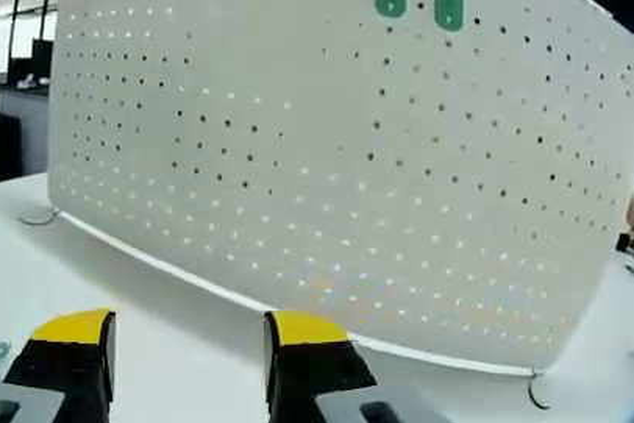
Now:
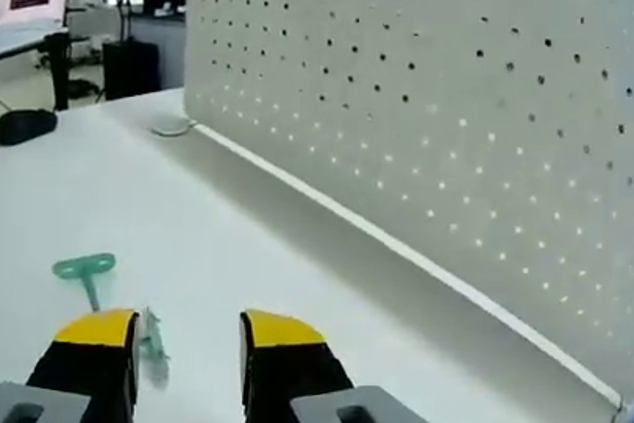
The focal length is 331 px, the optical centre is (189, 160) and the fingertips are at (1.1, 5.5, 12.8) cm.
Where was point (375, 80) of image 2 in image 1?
[224, 171]
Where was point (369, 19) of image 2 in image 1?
[217, 117]
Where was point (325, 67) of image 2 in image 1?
[177, 161]
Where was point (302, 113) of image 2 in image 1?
[157, 202]
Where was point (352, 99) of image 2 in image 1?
[203, 188]
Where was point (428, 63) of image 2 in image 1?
[274, 154]
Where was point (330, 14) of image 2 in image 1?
[181, 113]
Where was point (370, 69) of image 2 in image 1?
[219, 162]
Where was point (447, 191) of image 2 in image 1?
[316, 263]
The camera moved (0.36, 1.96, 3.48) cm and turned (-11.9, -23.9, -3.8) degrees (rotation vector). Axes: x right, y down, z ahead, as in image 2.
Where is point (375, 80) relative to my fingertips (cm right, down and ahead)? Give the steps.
Match in image 1: (224, 171)
Lens distortion: too large to triangulate
Depth: about 22.8 cm
Right of the camera: about 14.8 cm
Down from the camera: about -6.4 cm
From the fingertips = (right, down, depth) - fingertips = (14.8, -6.4, 22.8) - (1.1, 5.5, 12.8) = (13.7, -11.9, 10.0) cm
Between the fingers? no
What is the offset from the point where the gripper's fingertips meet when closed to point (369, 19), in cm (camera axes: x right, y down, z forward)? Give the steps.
Match in image 1: (217, 117)
Lens distortion: too large to triangulate
Depth: about 21.4 cm
Right of the camera: about 14.0 cm
Down from the camera: about -11.0 cm
From the fingertips = (right, down, depth) - fingertips = (14.0, -11.0, 21.4) - (1.1, 5.5, 12.8) = (12.9, -16.5, 8.6) cm
Between the fingers? no
